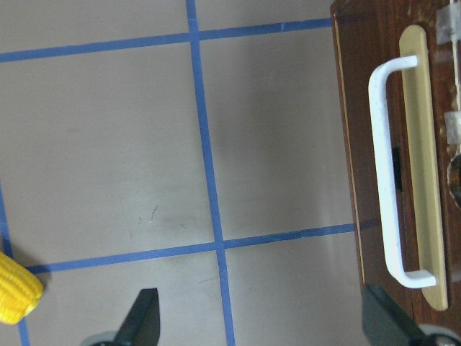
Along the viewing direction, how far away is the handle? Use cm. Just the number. 24.6
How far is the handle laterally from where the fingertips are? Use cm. right by 12.4
